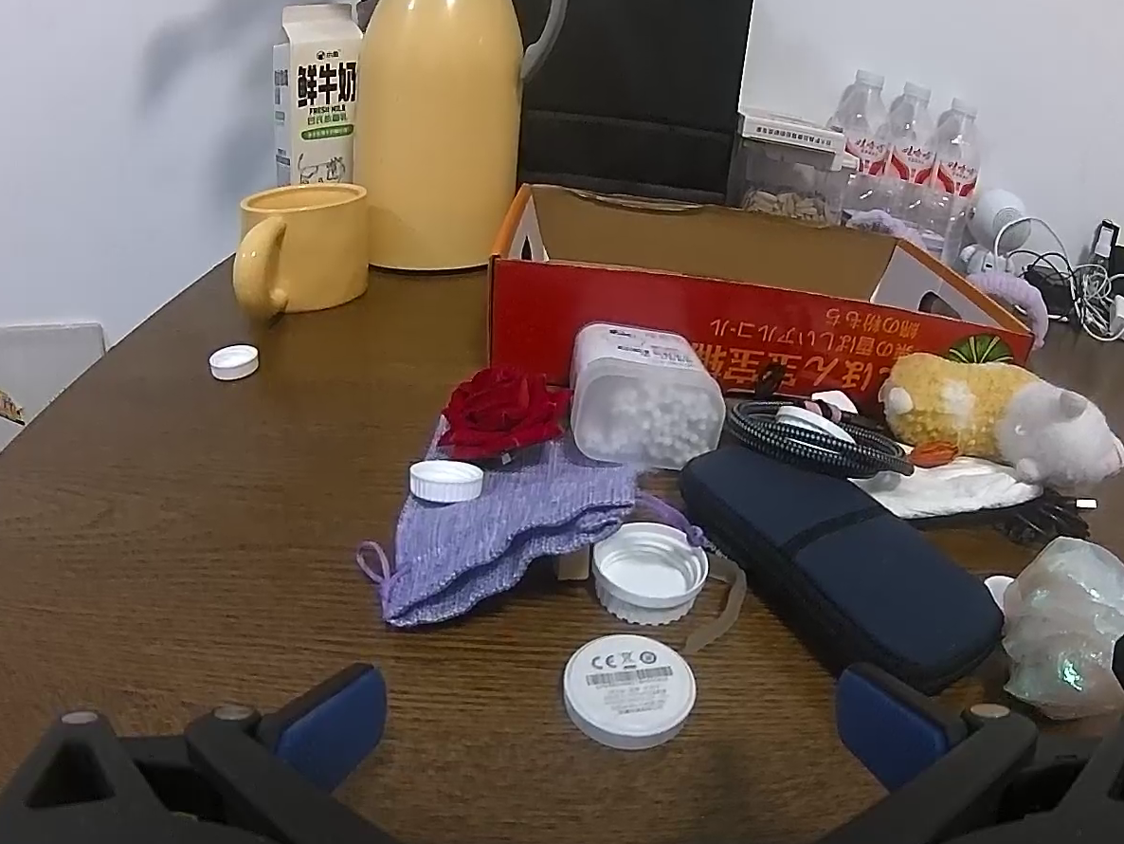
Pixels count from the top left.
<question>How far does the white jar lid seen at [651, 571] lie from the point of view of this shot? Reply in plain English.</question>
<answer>Along the camera's viewing axis, the white jar lid seen at [651, 571] is 0.245 m out.</answer>
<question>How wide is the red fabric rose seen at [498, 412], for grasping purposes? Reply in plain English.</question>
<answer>The estimated width of the red fabric rose seen at [498, 412] is 0.054 m.</answer>
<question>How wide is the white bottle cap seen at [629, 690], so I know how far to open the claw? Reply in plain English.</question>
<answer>The white bottle cap seen at [629, 690] is approximately 0.040 m in width.</answer>
